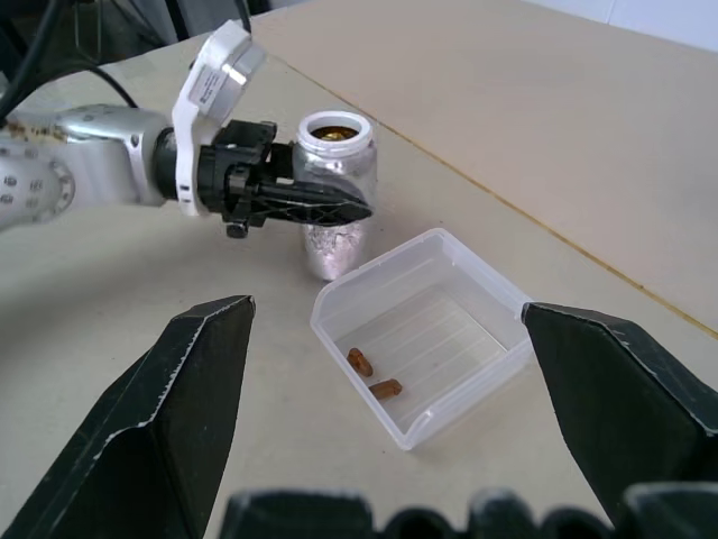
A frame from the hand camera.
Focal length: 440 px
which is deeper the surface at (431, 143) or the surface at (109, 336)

The more distant is the surface at (431, 143).

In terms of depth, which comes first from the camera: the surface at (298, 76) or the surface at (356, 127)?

It looks like the surface at (356, 127) is nearer.

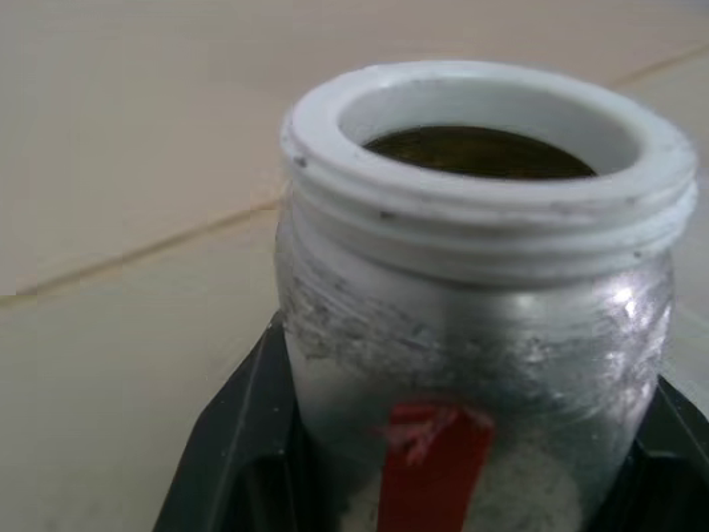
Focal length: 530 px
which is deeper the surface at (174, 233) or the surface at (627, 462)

The more distant is the surface at (174, 233).

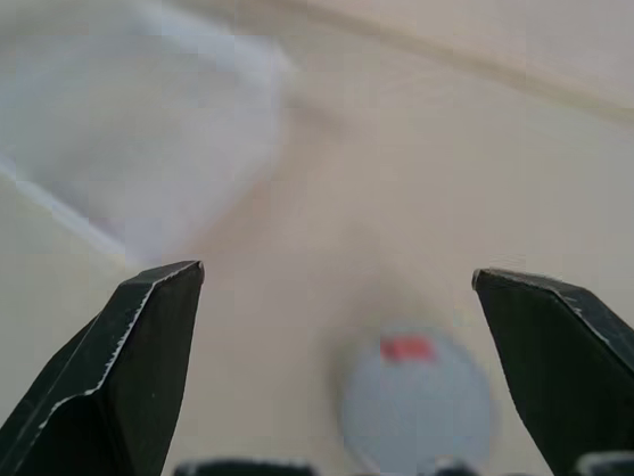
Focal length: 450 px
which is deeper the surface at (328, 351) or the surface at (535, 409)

The more distant is the surface at (328, 351).

